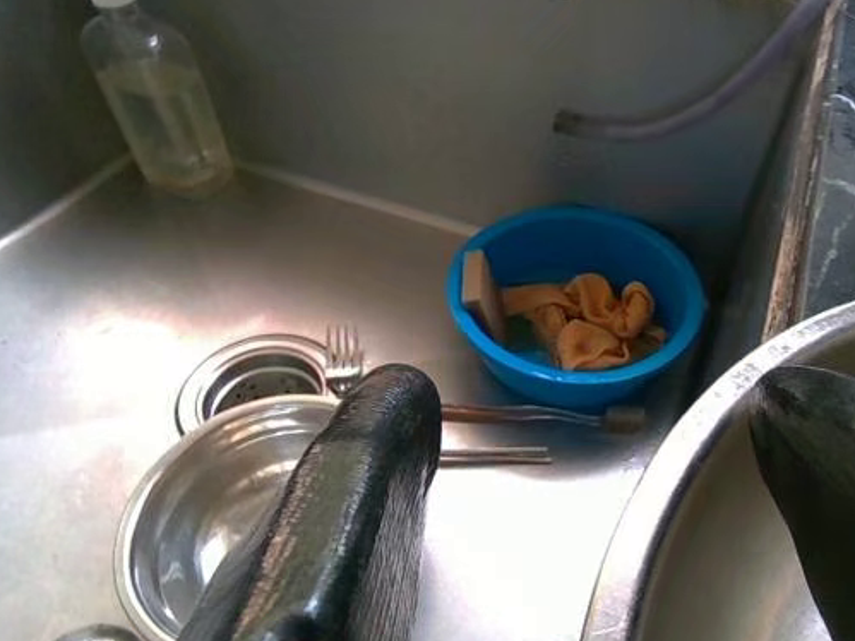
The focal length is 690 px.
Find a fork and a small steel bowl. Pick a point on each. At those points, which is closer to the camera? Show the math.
Fork: at (341, 338), depth ≈ 49.4 cm
Small steel bowl: at (204, 496), depth ≈ 37.1 cm
Comparison: 37.1 < 49.4
Closer: small steel bowl
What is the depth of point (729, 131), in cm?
41.2
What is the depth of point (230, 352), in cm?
47.7
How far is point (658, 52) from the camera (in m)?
0.400
